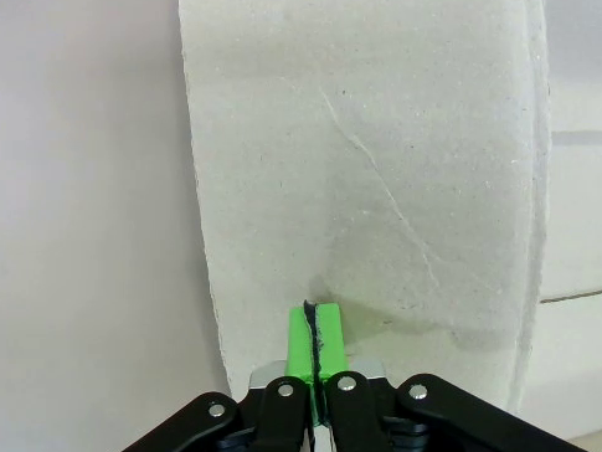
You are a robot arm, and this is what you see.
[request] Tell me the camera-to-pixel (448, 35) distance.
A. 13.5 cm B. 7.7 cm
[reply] A
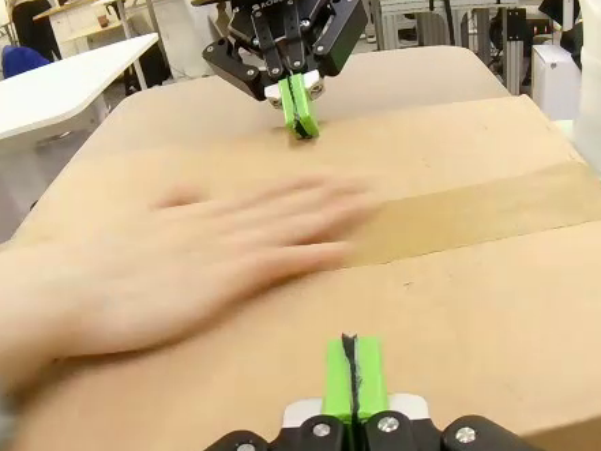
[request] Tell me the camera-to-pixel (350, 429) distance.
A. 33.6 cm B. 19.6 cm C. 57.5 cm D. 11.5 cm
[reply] D
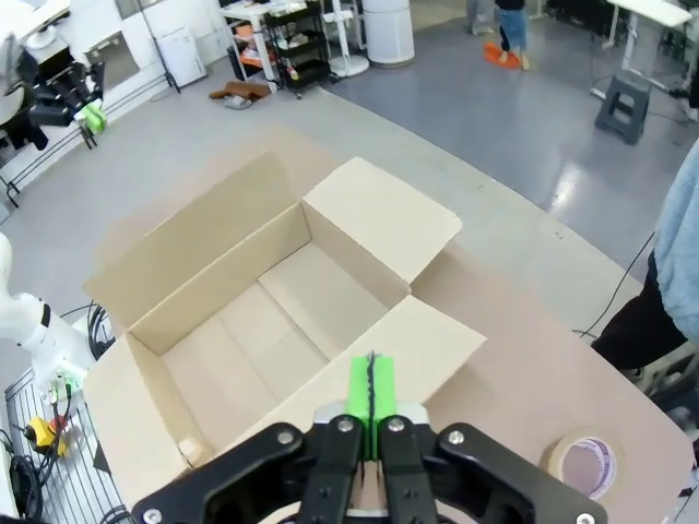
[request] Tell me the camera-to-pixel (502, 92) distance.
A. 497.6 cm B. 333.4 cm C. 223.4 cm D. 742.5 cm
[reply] C
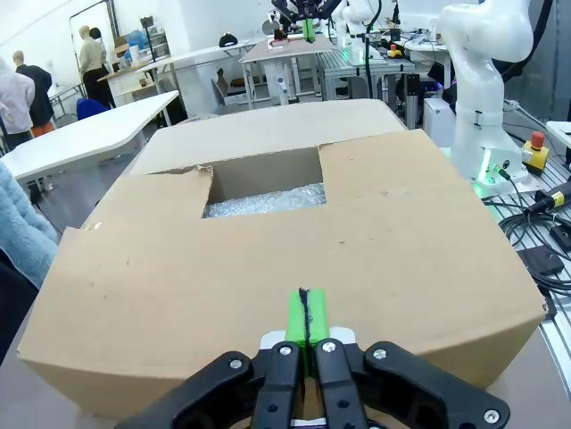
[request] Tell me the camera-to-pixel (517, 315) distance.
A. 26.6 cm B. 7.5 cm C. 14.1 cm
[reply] C
